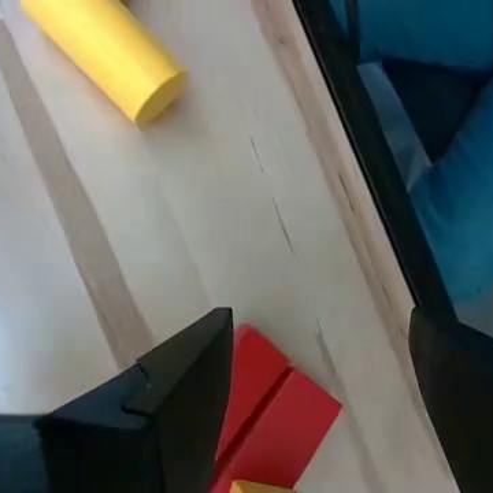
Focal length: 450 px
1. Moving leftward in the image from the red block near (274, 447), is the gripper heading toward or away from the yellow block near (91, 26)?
toward
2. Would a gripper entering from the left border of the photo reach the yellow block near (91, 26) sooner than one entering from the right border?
yes
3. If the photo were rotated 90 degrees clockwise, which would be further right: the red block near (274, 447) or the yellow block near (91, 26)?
the yellow block
